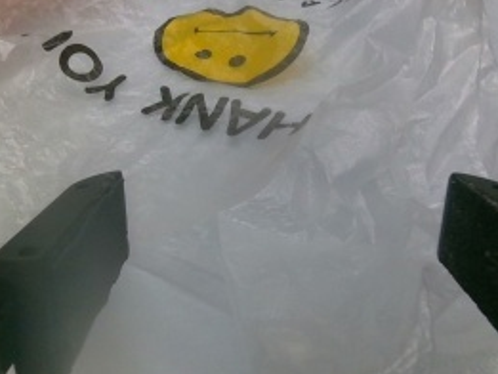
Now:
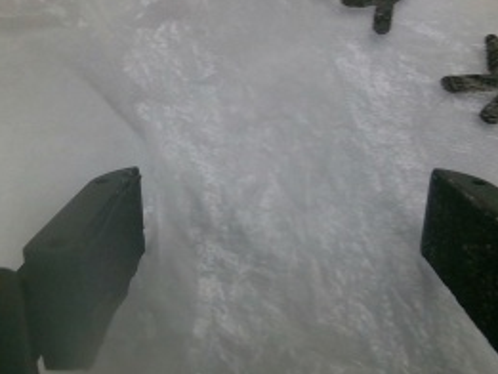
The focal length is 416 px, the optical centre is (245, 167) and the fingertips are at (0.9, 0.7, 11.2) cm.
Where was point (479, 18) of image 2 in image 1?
[158, 81]
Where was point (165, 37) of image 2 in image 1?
out of view
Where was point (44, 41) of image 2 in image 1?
out of view
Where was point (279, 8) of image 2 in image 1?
[48, 100]
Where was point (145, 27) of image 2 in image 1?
out of view
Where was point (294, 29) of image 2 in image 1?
[59, 108]
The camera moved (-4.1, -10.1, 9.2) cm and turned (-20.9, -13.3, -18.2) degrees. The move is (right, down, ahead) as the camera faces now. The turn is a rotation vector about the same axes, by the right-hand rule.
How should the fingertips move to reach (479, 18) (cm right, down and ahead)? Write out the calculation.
In image 1: (158, 81)
Lens distortion: small
Corrected for the turn = (158, 81) rotated by (20.9, 13.3, 18.2) degrees = (312, -106)
Disparity in x = 312 − 479 = -167 px
Pixels from centre = 312 − 245 = 67 px
Depth = (focal length × move right − pixels from centre × move ahead) / disparity = (416 × (-4.1) − 67 × 9.2) / (-167) = (-1705.6 − 616.4) / (-167) = -2322 / (-167) = 13.9 cm
Right of the camera ≈ 7.9 cm
Down from the camera ≈ -5.1 cm
From the fingertips = (right, down, depth) − fingertips = (7.9, -5.1, 13.9) − (0.9, 0.7, 11.2) = (7.0, -5.8, 2.7) cm
Between the fingers? no
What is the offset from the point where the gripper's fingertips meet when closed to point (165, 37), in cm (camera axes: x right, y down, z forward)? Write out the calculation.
In image 1: out of view, so can't triangulate
Estimated depth ≈ 14.3 cm
Right of the camera = (x − centre x) × depth / focal length = (165 − 245) × 14.3 / 416 = -2.8 cm
Down from the camera = (y − centre y) × depth / focal length = (37 − 167) × 14.3 / 416 = -4.5 cm
From the fingertips = (right, down, depth) − fingertips = (-2.8, -4.5, 14.3) − (0.9, 0.7, 11.2) = (-3.7, -5.2, 3.1) cm
Between the fingers? no
